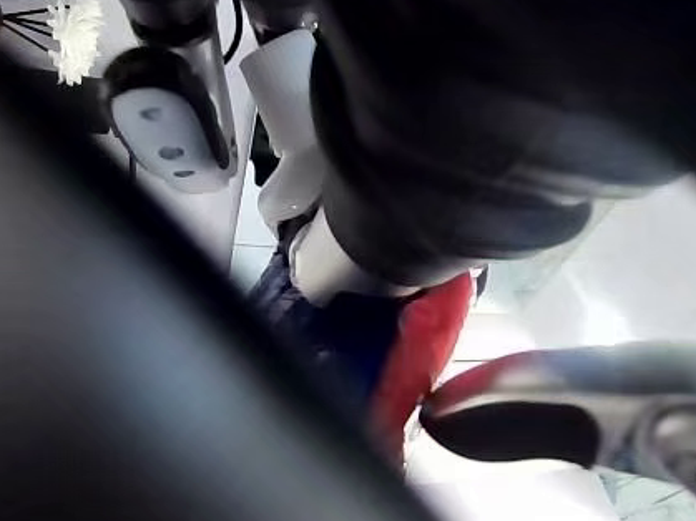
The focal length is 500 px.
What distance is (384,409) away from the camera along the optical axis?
0.317 ft

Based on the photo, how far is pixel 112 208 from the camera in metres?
0.117

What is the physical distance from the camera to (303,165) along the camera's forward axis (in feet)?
0.385

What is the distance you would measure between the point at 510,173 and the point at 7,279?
0.261 ft

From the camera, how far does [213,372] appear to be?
0.086 meters

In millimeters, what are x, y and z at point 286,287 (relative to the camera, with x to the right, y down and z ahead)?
(-14, 7, 119)

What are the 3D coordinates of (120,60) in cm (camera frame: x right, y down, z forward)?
(-4.6, -4.1, 10.2)

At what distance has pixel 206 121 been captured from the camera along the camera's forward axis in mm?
112

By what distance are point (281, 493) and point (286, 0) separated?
7.8cm

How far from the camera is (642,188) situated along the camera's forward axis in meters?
0.060

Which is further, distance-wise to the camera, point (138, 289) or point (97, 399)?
point (138, 289)

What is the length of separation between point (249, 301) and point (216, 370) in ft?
0.093

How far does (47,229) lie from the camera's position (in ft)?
0.313

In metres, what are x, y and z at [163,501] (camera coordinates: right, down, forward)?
(-0.024, 0.031, 0.068)

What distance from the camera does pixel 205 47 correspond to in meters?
0.101

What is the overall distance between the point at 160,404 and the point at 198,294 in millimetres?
33

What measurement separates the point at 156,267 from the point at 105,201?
0.028 metres

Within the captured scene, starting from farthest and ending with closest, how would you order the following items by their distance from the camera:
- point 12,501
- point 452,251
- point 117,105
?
point 117,105 → point 452,251 → point 12,501

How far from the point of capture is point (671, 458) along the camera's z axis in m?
0.096

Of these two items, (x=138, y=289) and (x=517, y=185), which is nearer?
(x=517, y=185)

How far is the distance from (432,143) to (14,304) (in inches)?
2.66

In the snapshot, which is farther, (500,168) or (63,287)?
(63,287)

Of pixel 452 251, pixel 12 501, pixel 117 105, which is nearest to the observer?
pixel 12 501
